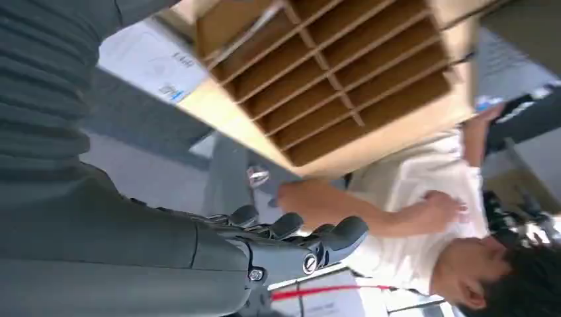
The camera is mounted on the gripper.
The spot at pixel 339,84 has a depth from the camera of 30.7 cm.
